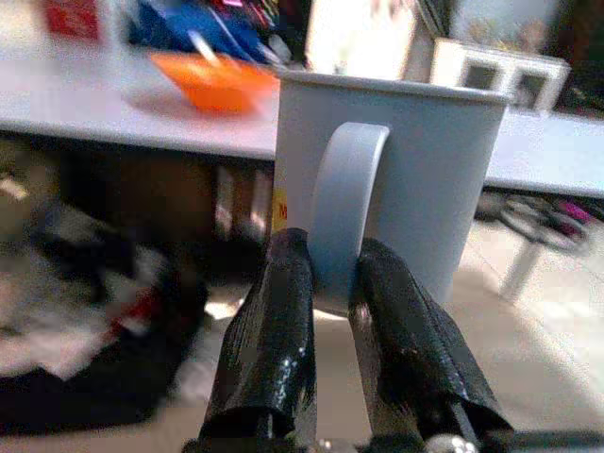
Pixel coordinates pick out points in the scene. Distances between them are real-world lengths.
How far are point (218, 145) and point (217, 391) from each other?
0.41 metres

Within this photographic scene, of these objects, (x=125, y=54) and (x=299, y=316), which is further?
(x=125, y=54)

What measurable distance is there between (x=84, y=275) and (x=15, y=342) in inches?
7.32

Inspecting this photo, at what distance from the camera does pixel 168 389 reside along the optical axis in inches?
35.27

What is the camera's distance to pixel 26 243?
2.988 feet

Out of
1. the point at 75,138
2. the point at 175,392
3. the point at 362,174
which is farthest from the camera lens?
the point at 175,392

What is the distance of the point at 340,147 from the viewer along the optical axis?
3.59 inches

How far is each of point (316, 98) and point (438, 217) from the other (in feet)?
0.16

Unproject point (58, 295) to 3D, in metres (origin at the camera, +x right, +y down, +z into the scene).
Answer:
(-0.519, 0.160, 0.823)

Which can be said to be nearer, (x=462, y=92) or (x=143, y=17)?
(x=462, y=92)

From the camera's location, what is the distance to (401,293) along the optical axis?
0.240 ft

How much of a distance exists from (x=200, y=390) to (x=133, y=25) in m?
1.00

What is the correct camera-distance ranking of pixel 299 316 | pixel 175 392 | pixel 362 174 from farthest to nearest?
1. pixel 175 392
2. pixel 362 174
3. pixel 299 316

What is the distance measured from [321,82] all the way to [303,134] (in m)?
0.02

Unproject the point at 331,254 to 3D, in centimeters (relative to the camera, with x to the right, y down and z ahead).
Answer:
(0.7, 0.8, 8.8)

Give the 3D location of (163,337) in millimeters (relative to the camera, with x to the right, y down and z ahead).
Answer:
(-318, 268, 888)

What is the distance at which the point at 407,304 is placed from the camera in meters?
0.07

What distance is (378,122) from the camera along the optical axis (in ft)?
0.34

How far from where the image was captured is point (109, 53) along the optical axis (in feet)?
2.96

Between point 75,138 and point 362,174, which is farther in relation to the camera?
point 75,138

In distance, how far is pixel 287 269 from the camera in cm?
8.1

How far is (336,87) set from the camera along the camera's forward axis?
0.10m

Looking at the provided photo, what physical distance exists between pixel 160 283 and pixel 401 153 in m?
0.98
